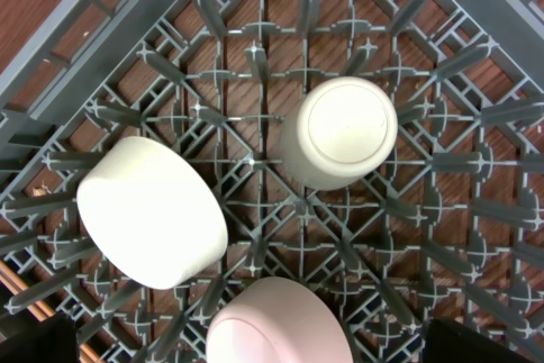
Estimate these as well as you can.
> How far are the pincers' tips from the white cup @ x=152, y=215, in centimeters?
Distance is 15.3 cm.
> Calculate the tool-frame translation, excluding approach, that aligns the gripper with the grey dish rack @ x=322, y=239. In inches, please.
It's 2.6 in right and 4.0 in down in the gripper's frame.
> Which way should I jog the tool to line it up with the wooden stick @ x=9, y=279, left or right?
left
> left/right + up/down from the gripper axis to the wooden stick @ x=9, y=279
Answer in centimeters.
The alignment correction needed for the wooden stick @ x=9, y=279 in gripper coordinates is 23.7 cm left and 14.6 cm down.
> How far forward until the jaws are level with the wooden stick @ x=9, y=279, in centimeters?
Around 21.7 cm to go.
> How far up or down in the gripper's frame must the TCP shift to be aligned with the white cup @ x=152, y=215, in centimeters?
The TCP, moving up or down in the end effector's frame to center on the white cup @ x=152, y=215, needs to go 3.4 cm down.
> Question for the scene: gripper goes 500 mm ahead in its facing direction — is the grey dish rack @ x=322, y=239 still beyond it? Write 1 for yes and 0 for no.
0
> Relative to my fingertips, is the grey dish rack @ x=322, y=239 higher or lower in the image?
The grey dish rack @ x=322, y=239 is higher in the image.
